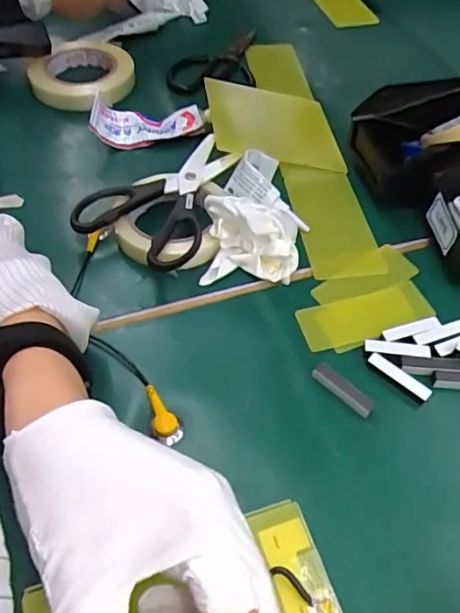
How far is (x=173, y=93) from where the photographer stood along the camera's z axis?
2.224ft

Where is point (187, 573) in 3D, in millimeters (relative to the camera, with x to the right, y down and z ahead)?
(-15, 94, 188)

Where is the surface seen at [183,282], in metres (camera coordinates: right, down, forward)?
(-0.041, -0.021, 0.475)

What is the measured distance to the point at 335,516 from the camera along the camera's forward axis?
365 mm

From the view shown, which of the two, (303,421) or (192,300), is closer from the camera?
(303,421)

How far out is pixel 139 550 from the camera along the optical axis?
7.28 inches

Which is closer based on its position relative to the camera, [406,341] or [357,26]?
[406,341]

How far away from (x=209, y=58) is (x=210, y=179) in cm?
30.1

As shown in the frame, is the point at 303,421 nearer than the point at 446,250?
Yes

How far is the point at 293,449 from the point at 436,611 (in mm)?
133

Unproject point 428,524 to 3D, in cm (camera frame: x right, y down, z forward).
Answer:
(13.4, 14.7, 36.3)

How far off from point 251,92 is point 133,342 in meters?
0.365

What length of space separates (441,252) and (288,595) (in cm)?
33.0

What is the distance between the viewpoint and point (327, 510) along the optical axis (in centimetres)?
36.8

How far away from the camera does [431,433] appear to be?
39.3cm

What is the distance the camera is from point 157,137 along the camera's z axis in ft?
1.993

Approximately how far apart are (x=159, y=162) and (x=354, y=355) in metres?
0.318

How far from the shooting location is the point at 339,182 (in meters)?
0.568

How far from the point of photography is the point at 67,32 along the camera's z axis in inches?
29.09

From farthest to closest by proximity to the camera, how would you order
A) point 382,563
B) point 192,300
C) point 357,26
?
point 357,26, point 192,300, point 382,563

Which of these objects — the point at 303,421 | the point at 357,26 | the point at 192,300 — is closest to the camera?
the point at 303,421

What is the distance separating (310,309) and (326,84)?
51.6 centimetres

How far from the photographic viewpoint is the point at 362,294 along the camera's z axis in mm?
467
